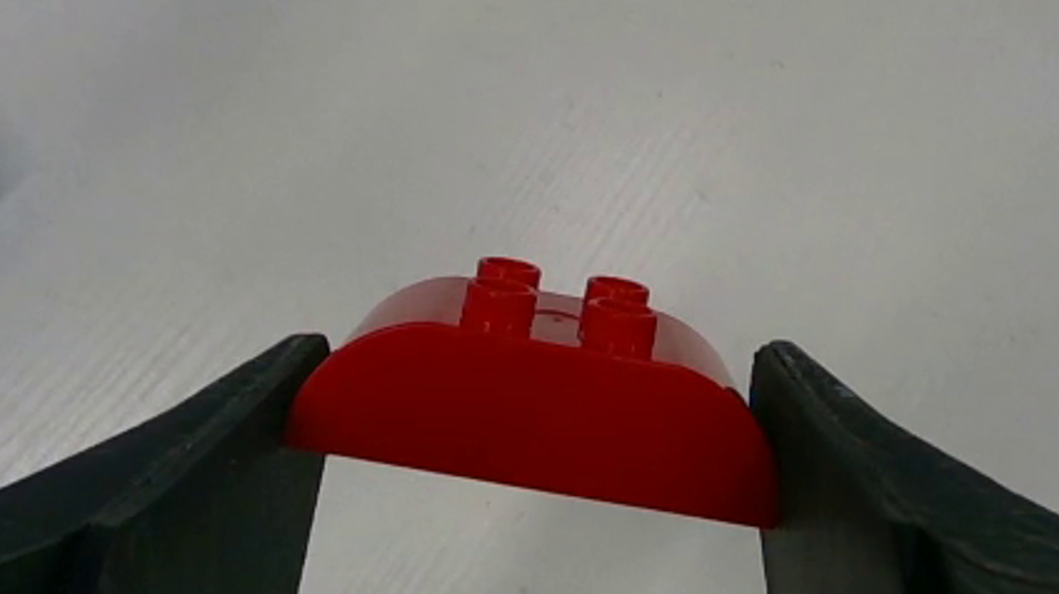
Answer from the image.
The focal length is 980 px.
Looking at this photo, what's the depth of the red arched lego seen at (503,380)?
[A] 0.20m
[B] 0.33m
[C] 0.07m
[D] 0.12m
[D] 0.12m
How long does the red arched lego seen at (503,380) measure from end to end?
[A] 0.02m
[B] 0.05m
[C] 0.03m
[D] 0.01m
[B] 0.05m
